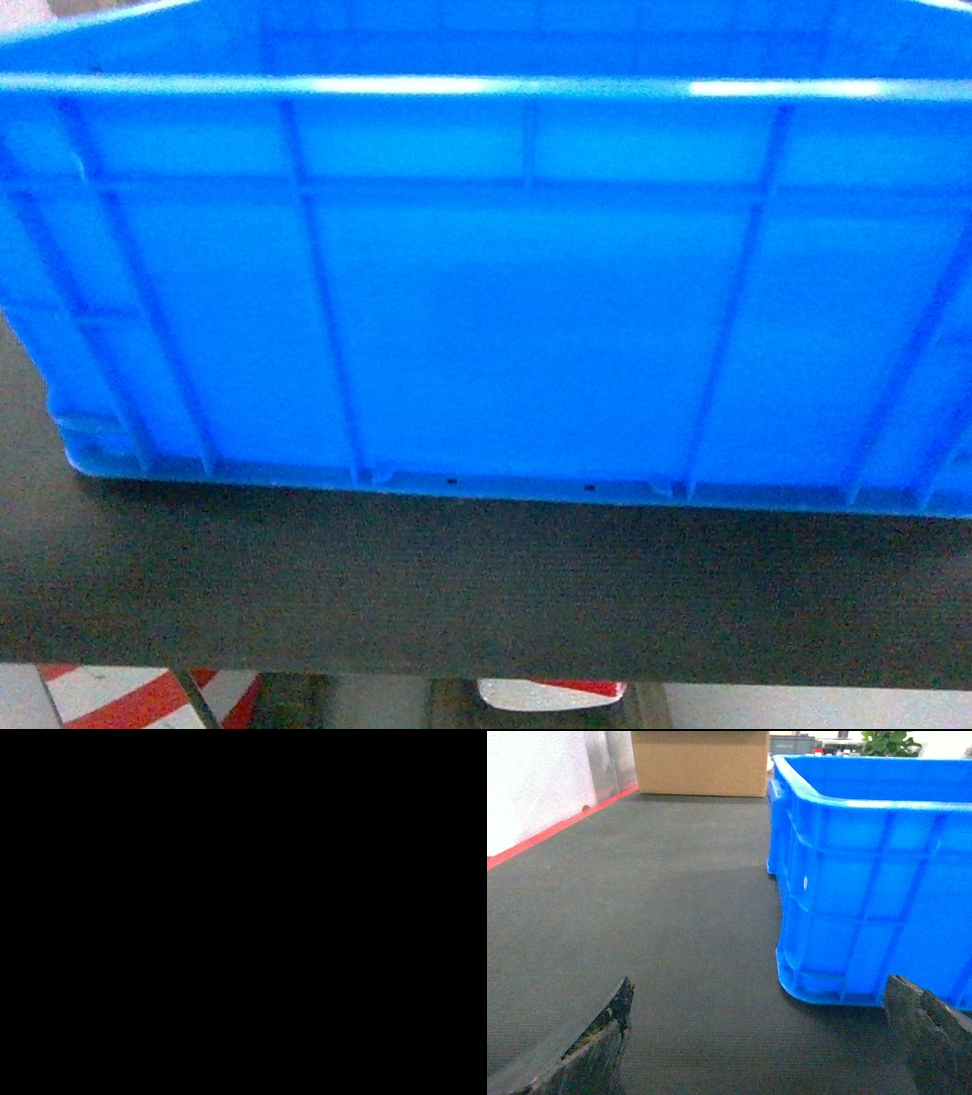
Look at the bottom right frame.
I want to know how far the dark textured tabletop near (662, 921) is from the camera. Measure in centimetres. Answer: ~37.8 cm
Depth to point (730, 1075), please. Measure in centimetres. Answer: ~22.2 cm
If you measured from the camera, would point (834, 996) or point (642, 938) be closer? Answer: point (834, 996)
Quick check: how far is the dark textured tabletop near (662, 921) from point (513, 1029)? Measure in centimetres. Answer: ~18.0 cm
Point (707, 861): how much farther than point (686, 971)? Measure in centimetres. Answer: ~25.2 cm
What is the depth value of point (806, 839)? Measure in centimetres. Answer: ~20.0 cm
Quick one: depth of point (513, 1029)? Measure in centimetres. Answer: ~24.9 cm
